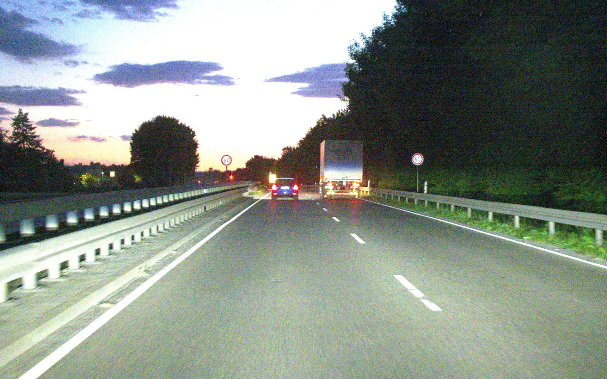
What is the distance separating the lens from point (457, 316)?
12030mm

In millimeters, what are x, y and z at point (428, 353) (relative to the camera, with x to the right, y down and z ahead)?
(1114, 1469, 9522)

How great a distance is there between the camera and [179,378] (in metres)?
8.32

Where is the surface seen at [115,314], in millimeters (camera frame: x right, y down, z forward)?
(-2056, 1414, 11969)

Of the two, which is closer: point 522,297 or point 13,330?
point 13,330

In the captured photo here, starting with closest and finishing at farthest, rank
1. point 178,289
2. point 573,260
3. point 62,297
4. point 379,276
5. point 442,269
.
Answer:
point 62,297 < point 178,289 < point 379,276 < point 442,269 < point 573,260

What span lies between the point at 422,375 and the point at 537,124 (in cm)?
3054

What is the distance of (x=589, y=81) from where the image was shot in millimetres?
26871

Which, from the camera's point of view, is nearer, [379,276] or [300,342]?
[300,342]

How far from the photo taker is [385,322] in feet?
38.0

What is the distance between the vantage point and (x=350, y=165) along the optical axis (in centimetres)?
7071

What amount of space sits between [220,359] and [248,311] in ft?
10.5

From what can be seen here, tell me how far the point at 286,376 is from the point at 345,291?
20.3 feet

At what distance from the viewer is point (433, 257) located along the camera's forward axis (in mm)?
20628

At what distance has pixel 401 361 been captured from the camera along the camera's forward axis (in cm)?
911

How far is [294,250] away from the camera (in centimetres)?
2244

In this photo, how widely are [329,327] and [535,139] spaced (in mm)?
35244

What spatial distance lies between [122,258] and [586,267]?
794cm

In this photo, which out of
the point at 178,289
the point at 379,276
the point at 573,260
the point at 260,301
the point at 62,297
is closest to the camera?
the point at 62,297

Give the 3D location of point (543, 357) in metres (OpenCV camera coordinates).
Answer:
(2.08, 1.47, 9.31)

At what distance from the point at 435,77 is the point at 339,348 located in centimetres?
3529

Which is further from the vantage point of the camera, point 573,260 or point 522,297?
point 573,260

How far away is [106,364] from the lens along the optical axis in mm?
8868
